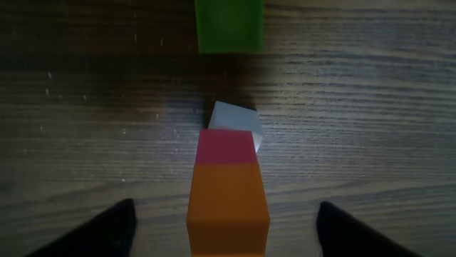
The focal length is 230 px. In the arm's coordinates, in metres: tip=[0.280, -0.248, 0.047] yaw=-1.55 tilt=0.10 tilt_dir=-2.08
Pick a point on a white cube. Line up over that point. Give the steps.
White cube: pixel (231, 117)
Going straight down, the gripper lands at: (221, 139)
Gap right in the image ~ 0.006 m
Gap up in the image ~ 0.023 m
Image right, in the arm's axes = (cos(yaw), sin(yaw)) = (cos(-1.55), sin(-1.55)) = (0.021, -1.000)
Image up, in the arm's axes = (-sin(yaw), cos(yaw)) = (1.000, 0.021)
Move = gap right * image right + gap up * image up = 0.006 * (0.021, -1.000) + 0.023 * (1.000, 0.021) = (0.023, -0.006) m
Goal = tip + move = (0.280, -0.248) + (0.023, -0.006) = (0.303, -0.254) m
Length of the move = sqrt(0.023**2 + (-0.006)**2) = 0.024 m
Lined up already (within 0.02 m)? 0.024 >= 0.02, so no
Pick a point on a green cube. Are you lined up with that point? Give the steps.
Green cube: pixel (229, 18)
Going straight down, the gripper lands at: (221, 139)
Gap right in the image ~ 0.005 m
Gap up in the image ~ 0.073 m
Image right, in the arm's axes = (cos(yaw), sin(yaw)) = (cos(-1.55), sin(-1.55)) = (0.021, -1.000)
Image up, in the arm's axes = (-sin(yaw), cos(yaw)) = (1.000, 0.021)
Move = gap right * image right + gap up * image up = 0.005 * (0.021, -1.000) + 0.073 * (1.000, 0.021) = (0.073, -0.003) m
Goal = tip + move = (0.280, -0.248) + (0.073, -0.003) = (0.353, -0.251) m
Length of the move = sqrt(0.073**2 + (-0.003)**2) = 0.073 m
Lined up (within 0.02 m)? 0.073 >= 0.02, so no
